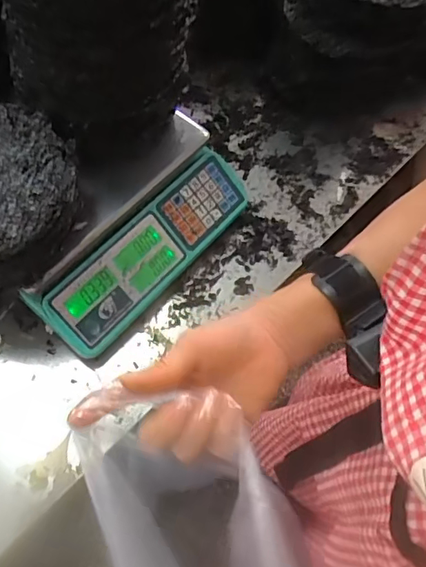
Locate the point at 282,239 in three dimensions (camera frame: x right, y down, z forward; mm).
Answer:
(102, -65, 744)

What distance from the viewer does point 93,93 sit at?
53.3cm

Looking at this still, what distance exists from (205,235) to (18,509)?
1.322 feet

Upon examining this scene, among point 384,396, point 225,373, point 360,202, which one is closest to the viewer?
point 384,396

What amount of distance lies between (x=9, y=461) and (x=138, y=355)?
0.194m

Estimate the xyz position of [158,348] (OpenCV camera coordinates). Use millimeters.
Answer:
(-72, 86, 658)

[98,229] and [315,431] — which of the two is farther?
[98,229]

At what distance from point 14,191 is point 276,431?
0.397 meters

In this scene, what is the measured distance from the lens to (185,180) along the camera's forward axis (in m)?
0.679

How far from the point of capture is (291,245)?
74.1 cm

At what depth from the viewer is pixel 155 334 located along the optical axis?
666 millimetres

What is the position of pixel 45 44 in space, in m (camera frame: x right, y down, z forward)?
(-0.169, -0.241, 0.491)

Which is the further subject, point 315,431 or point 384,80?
point 384,80

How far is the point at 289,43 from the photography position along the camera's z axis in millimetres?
845

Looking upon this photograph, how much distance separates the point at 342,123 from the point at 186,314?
0.434 meters

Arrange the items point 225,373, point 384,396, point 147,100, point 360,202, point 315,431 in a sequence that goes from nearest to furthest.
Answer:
point 384,396 → point 225,373 → point 315,431 → point 147,100 → point 360,202

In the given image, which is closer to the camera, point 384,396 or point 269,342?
point 384,396

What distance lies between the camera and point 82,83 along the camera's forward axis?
0.522m

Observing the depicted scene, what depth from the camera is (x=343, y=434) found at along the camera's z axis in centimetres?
43.7

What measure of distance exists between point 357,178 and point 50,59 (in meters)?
0.502

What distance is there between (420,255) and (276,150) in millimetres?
588

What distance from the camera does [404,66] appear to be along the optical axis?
79.7 centimetres

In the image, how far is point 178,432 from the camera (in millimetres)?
322
